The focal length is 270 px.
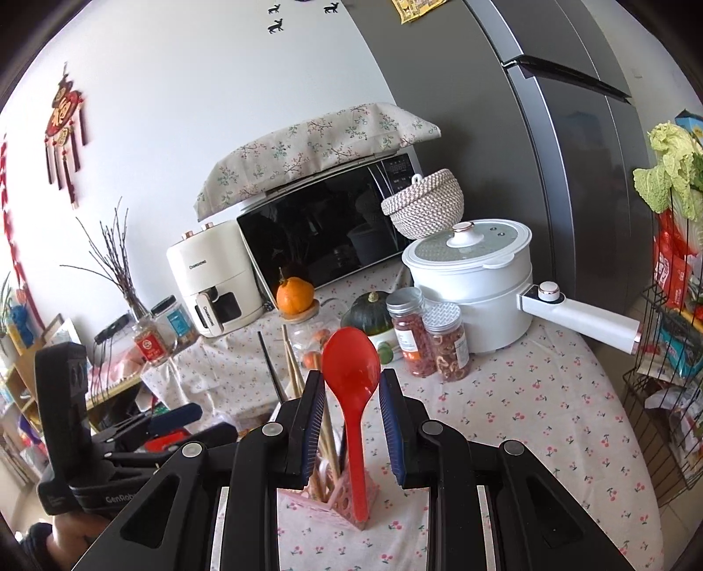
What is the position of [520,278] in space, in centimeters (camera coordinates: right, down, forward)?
(25.4, -4.7, 35.7)

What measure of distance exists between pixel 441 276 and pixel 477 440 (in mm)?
238

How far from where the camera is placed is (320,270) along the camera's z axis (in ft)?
2.145

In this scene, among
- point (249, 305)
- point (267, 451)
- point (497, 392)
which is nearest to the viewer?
point (267, 451)

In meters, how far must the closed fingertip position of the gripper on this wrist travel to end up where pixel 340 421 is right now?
0.304

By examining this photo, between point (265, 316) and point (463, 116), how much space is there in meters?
0.773

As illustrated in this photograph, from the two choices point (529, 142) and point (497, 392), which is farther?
point (529, 142)

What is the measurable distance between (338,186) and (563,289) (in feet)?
1.918

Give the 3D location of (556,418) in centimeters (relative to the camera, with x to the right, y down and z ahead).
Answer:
(27.0, 14.6, 26.6)

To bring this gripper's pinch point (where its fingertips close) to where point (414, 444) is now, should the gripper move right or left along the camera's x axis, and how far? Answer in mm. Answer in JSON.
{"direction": "right", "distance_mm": 17}

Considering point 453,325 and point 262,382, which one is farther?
point 262,382

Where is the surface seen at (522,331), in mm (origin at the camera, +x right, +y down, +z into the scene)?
(293, 39, 404)

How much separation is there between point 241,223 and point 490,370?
588 mm

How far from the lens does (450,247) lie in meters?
0.428

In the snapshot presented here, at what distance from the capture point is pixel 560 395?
289 mm

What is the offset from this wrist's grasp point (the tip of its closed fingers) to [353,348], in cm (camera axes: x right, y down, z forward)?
(-0.2, -1.8, 0.0)

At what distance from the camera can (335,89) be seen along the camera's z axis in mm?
741

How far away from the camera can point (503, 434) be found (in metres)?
0.290

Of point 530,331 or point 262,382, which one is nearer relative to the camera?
point 530,331

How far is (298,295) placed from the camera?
52.4cm

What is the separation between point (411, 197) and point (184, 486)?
494 millimetres

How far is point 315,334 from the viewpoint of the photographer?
1.889 feet

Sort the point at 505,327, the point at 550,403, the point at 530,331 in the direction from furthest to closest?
the point at 530,331 > the point at 505,327 > the point at 550,403

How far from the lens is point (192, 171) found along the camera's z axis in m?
0.735

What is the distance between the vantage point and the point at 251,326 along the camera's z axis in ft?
2.328

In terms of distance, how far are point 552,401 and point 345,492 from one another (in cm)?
29.9

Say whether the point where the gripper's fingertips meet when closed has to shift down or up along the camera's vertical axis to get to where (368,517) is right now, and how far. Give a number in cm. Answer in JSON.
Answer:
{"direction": "down", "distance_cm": 21.6}
